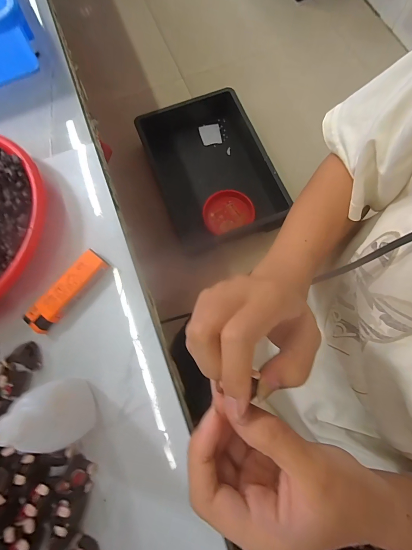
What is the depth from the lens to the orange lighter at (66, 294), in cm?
24.1
